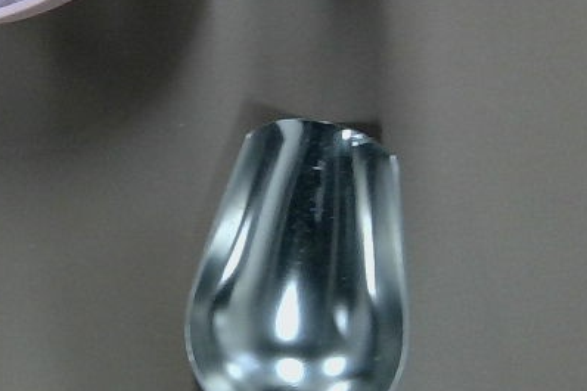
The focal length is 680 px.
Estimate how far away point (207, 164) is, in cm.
34.2
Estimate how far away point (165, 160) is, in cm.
34.4
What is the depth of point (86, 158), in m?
0.346
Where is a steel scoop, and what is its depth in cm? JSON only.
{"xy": [295, 323], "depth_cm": 31.3}
